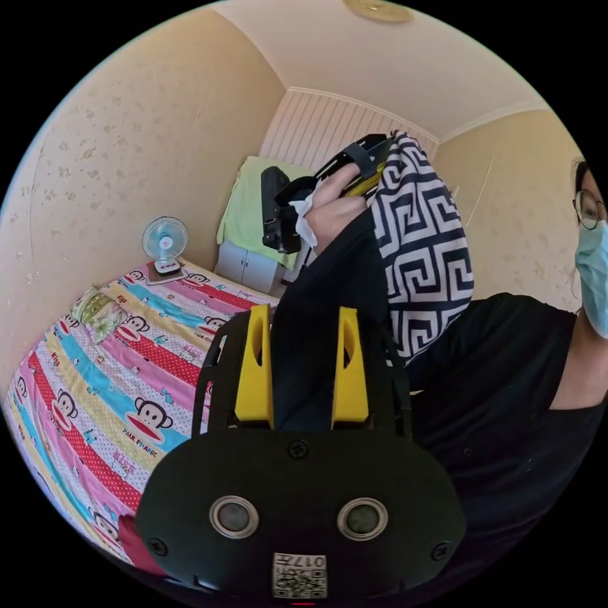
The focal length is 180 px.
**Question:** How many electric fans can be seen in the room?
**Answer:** There is one electric fan.

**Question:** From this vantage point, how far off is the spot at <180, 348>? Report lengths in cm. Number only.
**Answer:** 76.7

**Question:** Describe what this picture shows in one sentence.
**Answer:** A fisheye view of a bedroom with a bed covered in colorful monkey-print bedding, a small fan, and a person in a face mask and dark clothes beside a gripper with yellow fingers.

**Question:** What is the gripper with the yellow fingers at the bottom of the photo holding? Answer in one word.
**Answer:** Nothing

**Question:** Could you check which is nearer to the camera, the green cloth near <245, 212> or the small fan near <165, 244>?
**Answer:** small fan

